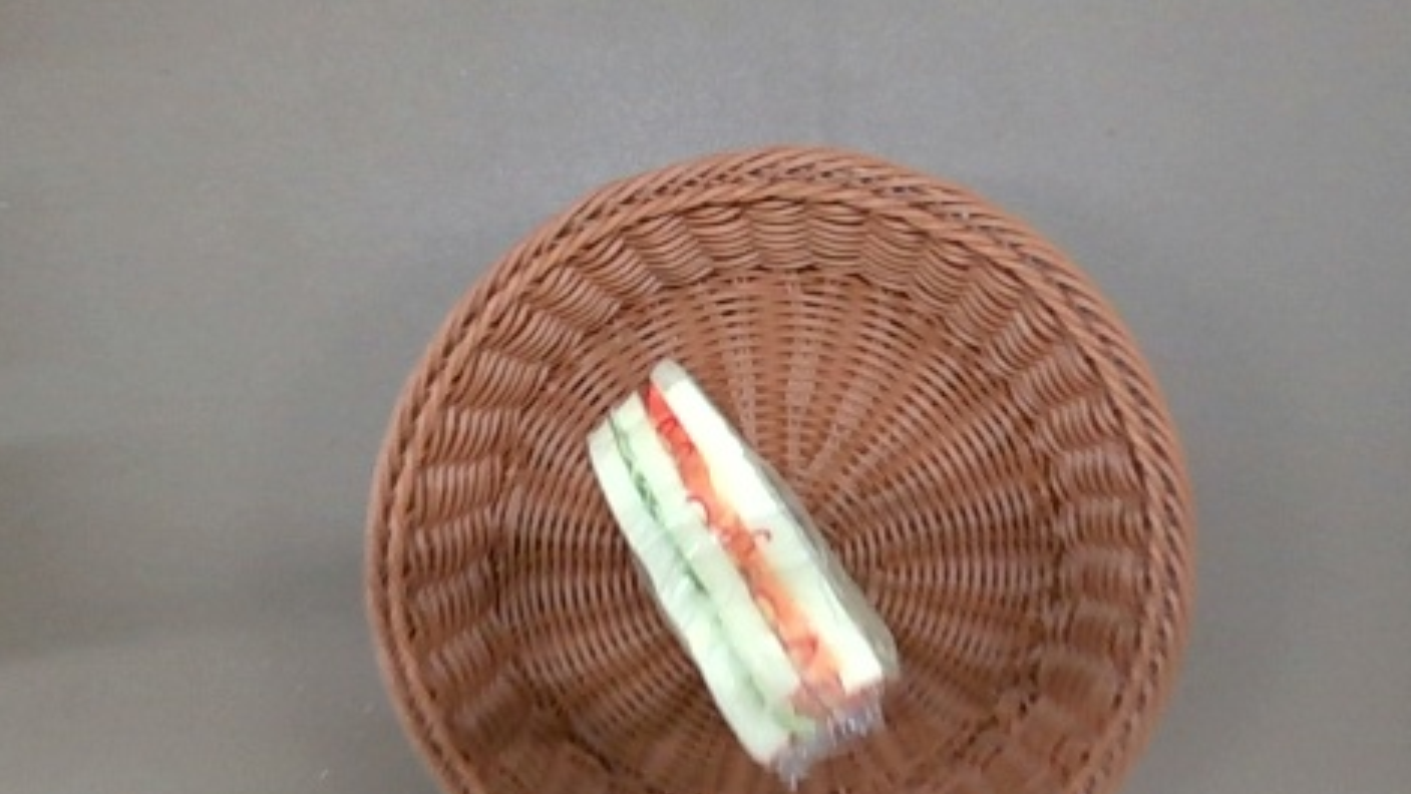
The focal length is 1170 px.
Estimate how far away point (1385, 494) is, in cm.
46.3
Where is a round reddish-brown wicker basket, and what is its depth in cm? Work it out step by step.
Pixel: (913, 356)
Edges: (442, 777), (1120, 325)
Apparent size = sqrt((1120 - 442)^2 + (777 - 325)^2) = 815 px
True size: about 29.0 cm
Distance = focal length * true size / apparent size = 1170 * 29.0 / 815 = 41.6 cm
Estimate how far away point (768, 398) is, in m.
0.437
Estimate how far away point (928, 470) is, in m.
0.443
